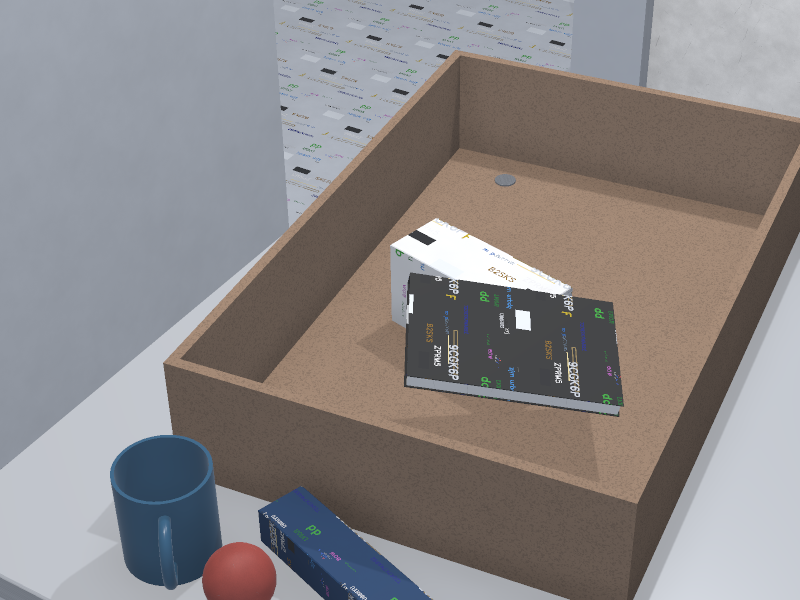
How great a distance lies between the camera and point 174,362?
4.052 ft

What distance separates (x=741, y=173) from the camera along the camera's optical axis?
1592 millimetres

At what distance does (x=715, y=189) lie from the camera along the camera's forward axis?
1616 millimetres

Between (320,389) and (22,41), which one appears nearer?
(320,389)

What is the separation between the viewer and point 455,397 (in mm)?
1376

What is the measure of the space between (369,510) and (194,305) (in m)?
0.75

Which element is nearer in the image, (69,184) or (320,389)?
(320,389)

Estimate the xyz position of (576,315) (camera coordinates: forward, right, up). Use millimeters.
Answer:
(1316, 152, -13)

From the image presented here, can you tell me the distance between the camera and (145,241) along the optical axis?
179.2 cm

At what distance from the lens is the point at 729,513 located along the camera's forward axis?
1.26 metres

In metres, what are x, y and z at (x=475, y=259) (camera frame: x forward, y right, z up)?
(1.395, 0.069, 0.037)

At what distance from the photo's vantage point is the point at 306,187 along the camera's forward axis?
2939 millimetres

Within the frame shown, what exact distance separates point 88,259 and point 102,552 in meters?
0.55

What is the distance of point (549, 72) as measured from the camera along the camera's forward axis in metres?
1.62

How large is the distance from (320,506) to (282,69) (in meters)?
2.22

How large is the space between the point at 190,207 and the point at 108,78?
250mm

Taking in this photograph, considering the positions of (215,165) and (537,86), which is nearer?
(537,86)
